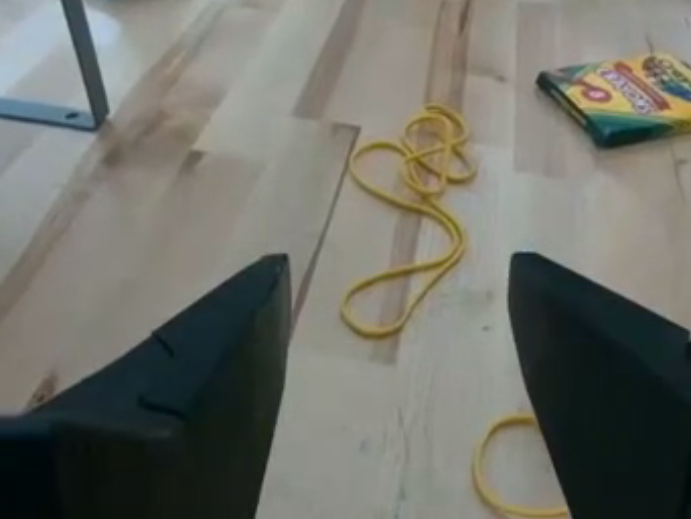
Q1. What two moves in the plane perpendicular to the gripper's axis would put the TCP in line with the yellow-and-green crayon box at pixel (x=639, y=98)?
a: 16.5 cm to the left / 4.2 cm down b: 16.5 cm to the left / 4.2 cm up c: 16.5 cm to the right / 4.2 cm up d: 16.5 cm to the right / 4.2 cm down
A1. d

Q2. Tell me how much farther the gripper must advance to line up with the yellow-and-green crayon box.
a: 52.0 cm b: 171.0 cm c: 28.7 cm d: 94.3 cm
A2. c

